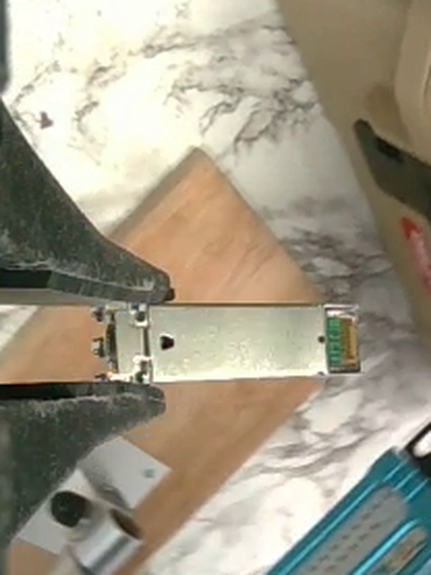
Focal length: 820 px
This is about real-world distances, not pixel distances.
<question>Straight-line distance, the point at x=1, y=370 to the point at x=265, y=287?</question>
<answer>186mm</answer>
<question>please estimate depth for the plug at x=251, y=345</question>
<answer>145mm</answer>
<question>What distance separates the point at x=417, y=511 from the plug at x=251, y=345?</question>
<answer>137mm</answer>
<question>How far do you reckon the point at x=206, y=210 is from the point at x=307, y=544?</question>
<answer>281mm</answer>
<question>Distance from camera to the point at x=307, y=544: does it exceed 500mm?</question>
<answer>No</answer>
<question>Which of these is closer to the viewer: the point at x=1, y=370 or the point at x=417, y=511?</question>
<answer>The point at x=417, y=511</answer>
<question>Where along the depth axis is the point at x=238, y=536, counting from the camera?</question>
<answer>691mm</answer>
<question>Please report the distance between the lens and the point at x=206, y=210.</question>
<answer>515mm</answer>
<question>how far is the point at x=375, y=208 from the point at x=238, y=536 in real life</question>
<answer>308mm</answer>
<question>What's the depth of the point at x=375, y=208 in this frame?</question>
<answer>577mm</answer>
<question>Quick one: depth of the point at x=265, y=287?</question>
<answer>565mm</answer>
